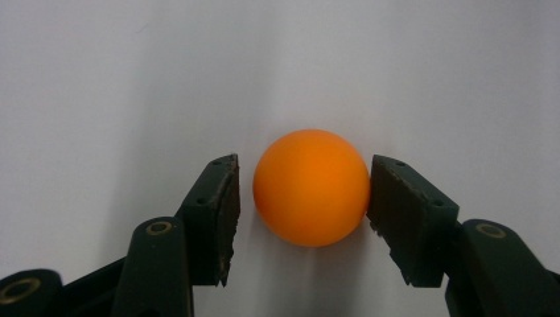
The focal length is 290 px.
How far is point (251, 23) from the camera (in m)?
0.14
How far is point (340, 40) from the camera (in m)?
0.13
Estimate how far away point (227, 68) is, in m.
0.14
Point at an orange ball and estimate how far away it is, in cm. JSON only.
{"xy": [312, 176], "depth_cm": 8.4}
